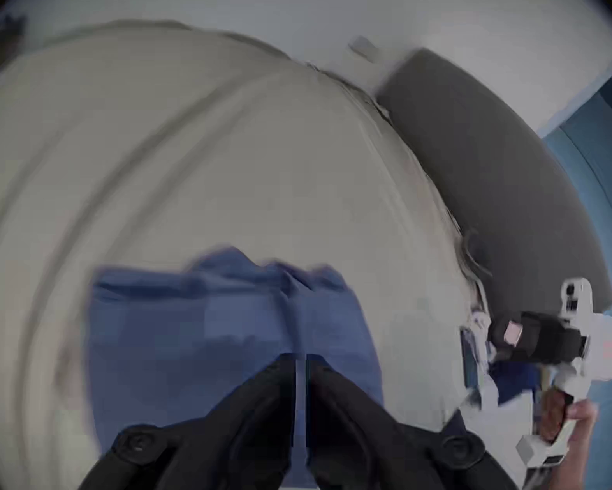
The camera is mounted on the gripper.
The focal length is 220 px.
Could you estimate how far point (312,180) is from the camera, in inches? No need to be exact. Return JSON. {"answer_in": 14}
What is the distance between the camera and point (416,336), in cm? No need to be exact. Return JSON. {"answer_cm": 32}
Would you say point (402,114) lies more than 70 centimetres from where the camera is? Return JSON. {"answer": true}
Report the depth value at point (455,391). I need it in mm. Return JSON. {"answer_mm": 309}
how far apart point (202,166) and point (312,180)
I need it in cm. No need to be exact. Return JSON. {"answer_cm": 18}
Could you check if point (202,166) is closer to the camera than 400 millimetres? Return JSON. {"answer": true}
